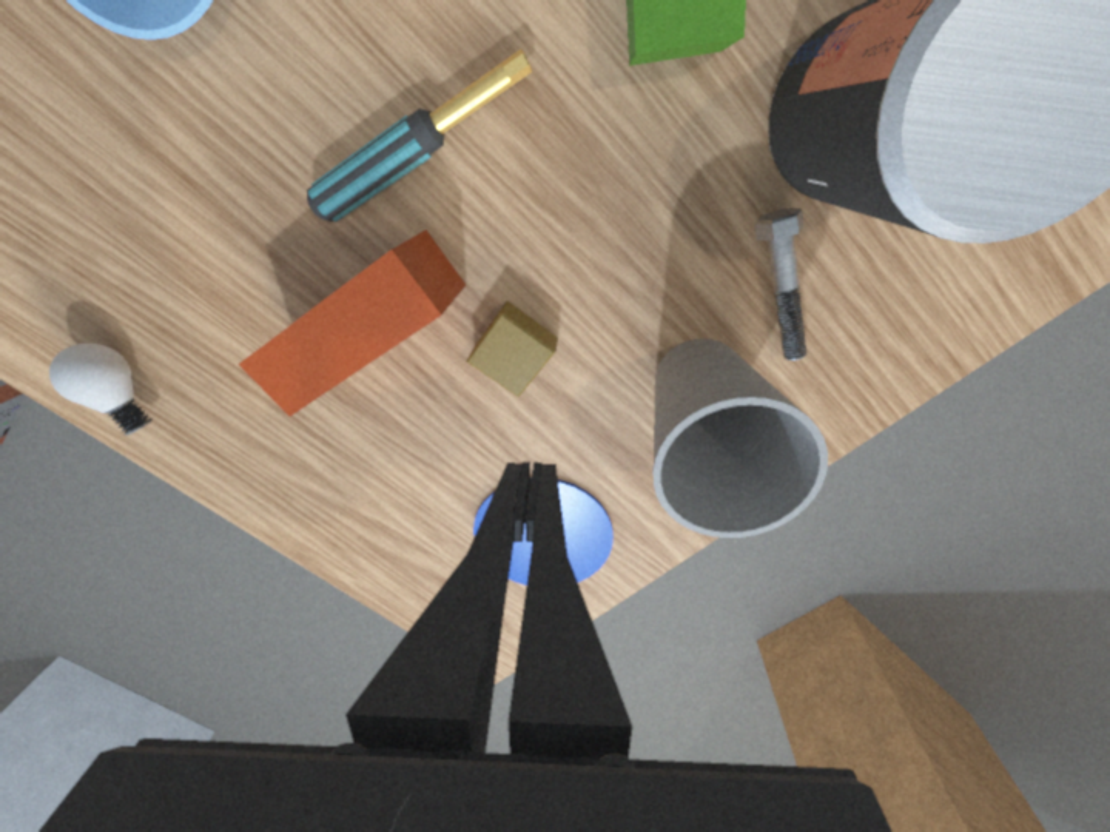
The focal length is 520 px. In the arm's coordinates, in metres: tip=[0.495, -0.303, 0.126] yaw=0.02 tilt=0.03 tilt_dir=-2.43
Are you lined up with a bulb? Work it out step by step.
Bulb: at (99, 384)
Spot straight below the gripper: (560, 309)
Error right in the picture ≈ -0.253 m
Error up in the picture ≈ -0.042 m
Picture right, in the arm's axes = (cos(yaw), sin(yaw)) = (cos(0.02), sin(0.02)) = (1.000, 0.020)
Picture up, in the arm's axes = (-sin(yaw), cos(yaw)) = (-0.020, 1.000)
Move = error right × picture right + error up × picture up = -0.253 × (1.000, 0.020) + (-0.042) × (-0.020, 1.000) = (-0.252, -0.047) m
New position = tip + move = (0.495, -0.303) + (-0.252, -0.047) = (0.243, -0.350) m
Length of the move = √((-0.252)² + (-0.047)²) = 0.256 m
Lined up (within 0.02 m)? 0.256 ≥ 0.02, so no
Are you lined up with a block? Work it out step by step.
Block: at (512, 348)
Spot straight below the gripper: (560, 309)
Error right in the picture ≈ -0.023 m
Error up in the picture ≈ -0.015 m
Picture right, in the arm's axes = (cos(yaw), sin(yaw)) = (cos(0.02), sin(0.02)) = (1.000, 0.020)
Picture up, in the arm's axes = (-sin(yaw), cos(yaw)) = (-0.020, 1.000)
Move = error right × picture right + error up × picture up = -0.023 × (1.000, 0.020) + (-0.015) × (-0.020, 1.000) = (-0.023, -0.015) m
New position = tip + move = (0.495, -0.303) + (-0.023, -0.015) = (0.472, -0.318) m
Length of the move = √((-0.023)² + (-0.015)²) = 0.027 m
Lined up (within 0.02 m)? 0.027 ≥ 0.02, so no
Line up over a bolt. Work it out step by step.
Bolt: at (785, 276)
Spot straight below the gripper: (560, 309)
Error right in the picture ≈ 0.108 m
Error up in the picture ≈ 0.024 m
Picture right, in the arm's axes = (cos(yaw), sin(yaw)) = (cos(0.02), sin(0.02)) = (1.000, 0.020)
Picture up, in the arm's axes = (-sin(yaw), cos(yaw)) = (-0.020, 1.000)
Move = error right × picture right + error up × picture up = 0.108 × (1.000, 0.020) + 0.024 × (-0.020, 1.000) = (0.108, 0.026) m
New position = tip + move = (0.495, -0.303) + (0.108, 0.026) = (0.603, -0.277) m
Length of the move = √(0.108² + 0.026²) = 0.111 m
Lined up before moving (within 0.02 m)? 0.111 ≥ 0.02, so no
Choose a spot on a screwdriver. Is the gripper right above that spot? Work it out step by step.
Screwdriver: at (406, 145)
Spot straight below the gripper: (560, 309)
Error right in the picture ≈ -0.068 m
Error up in the picture ≈ 0.077 m
Picture right, in the arm's axes = (cos(yaw), sin(yaw)) = (cos(0.02), sin(0.02)) = (1.000, 0.020)
Picture up, in the arm's axes = (-sin(yaw), cos(yaw)) = (-0.020, 1.000)
Move = error right × picture right + error up × picture up = -0.068 × (1.000, 0.020) + 0.077 × (-0.020, 1.000) = (-0.070, 0.076) m
New position = tip + move = (0.495, -0.303) + (-0.070, 0.076) = (0.425, -0.227) m
Length of the move = √((-0.070)² + 0.076²) = 0.103 m
Lined up (within 0.02 m)? 0.103 ≥ 0.02, so no
